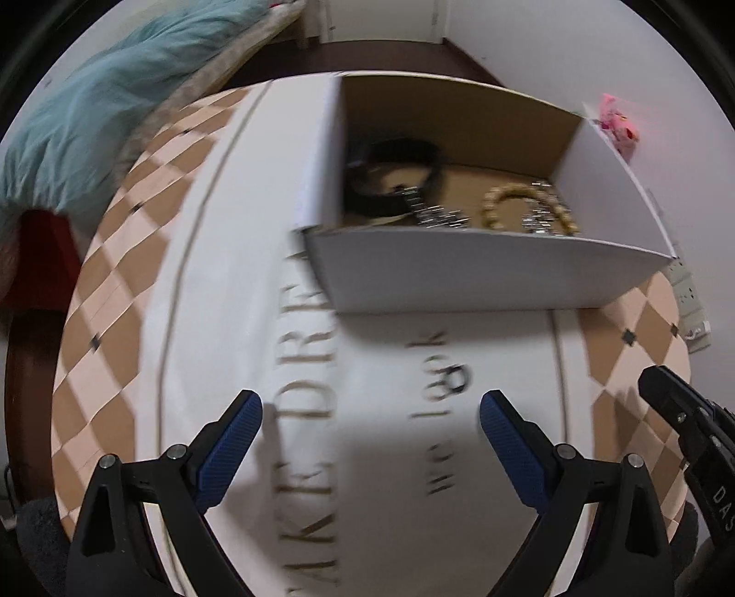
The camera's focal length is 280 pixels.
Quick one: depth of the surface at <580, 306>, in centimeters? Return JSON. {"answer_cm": 13.9}
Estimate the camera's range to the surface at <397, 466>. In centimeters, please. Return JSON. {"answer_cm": 11.5}
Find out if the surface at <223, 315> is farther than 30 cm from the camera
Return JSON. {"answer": false}
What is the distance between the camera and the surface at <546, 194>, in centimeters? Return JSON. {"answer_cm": 17.0}
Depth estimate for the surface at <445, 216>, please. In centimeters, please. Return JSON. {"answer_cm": 15.9}
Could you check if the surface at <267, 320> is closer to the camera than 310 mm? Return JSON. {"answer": true}
